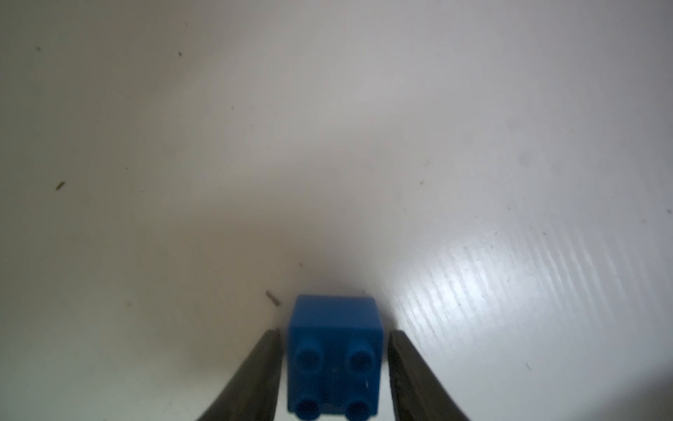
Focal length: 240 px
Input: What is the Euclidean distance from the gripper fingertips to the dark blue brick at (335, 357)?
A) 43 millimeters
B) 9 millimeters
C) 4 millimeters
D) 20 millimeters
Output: D
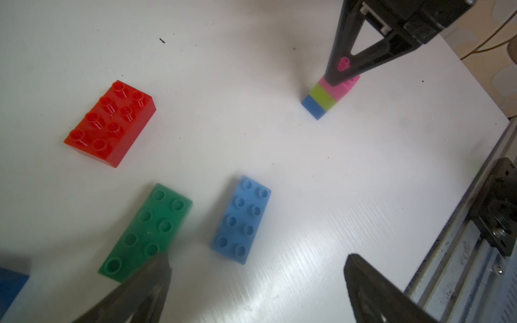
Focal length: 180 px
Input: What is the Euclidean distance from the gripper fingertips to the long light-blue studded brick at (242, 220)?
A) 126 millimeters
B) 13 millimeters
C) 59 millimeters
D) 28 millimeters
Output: C
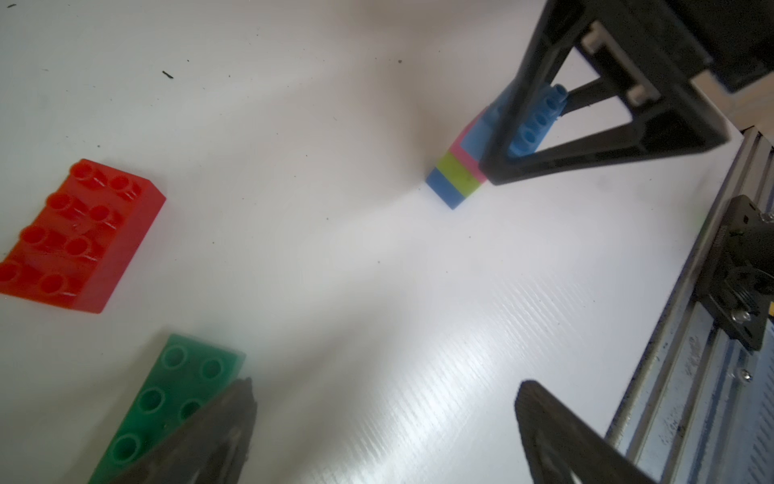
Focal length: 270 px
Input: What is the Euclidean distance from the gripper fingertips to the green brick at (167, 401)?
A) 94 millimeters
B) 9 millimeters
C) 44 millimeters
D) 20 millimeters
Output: A
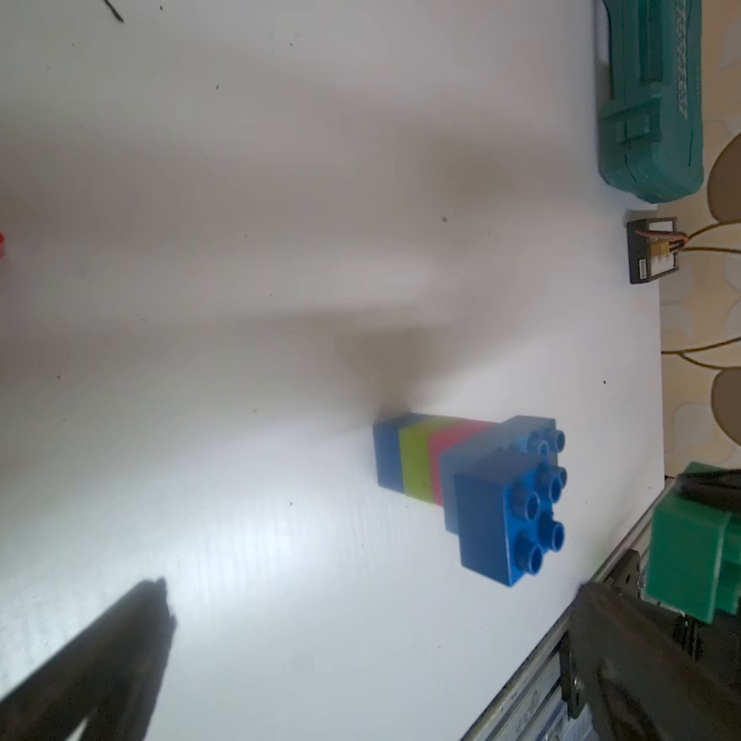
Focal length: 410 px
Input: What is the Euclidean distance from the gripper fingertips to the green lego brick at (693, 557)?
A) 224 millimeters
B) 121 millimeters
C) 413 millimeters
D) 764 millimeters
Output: B
